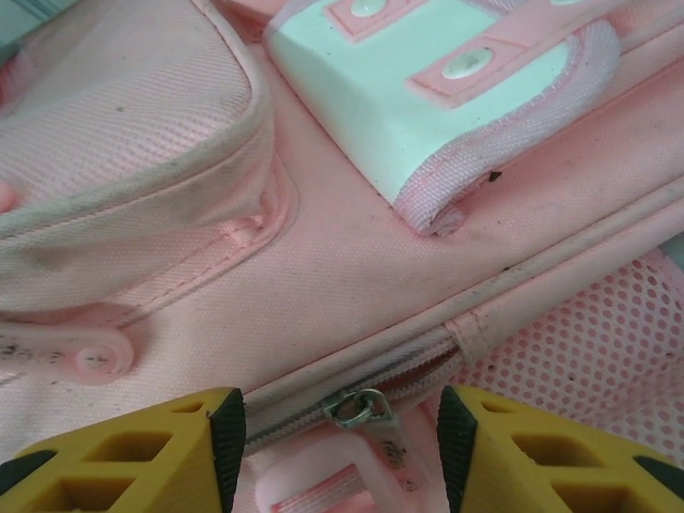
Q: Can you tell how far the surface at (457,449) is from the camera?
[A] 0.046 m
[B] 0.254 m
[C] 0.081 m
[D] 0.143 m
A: C
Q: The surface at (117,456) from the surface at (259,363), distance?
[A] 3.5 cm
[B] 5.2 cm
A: A
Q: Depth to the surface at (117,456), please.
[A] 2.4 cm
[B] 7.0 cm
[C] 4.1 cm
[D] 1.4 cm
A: B
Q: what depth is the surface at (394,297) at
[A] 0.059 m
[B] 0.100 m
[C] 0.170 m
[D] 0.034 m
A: B
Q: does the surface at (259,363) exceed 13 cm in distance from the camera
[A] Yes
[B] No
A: B
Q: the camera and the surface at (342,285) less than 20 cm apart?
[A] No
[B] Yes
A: B
